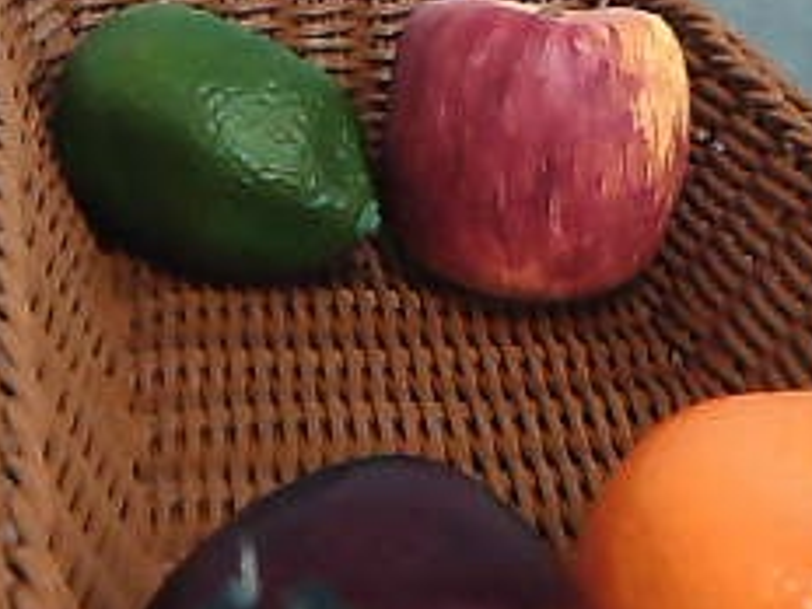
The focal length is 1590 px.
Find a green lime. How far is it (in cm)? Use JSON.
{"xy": [215, 148], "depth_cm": 35.2}
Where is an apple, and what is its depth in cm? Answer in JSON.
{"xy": [540, 124], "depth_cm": 34.2}
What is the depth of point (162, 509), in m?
0.308
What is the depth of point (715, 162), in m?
0.383
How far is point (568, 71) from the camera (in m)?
0.343
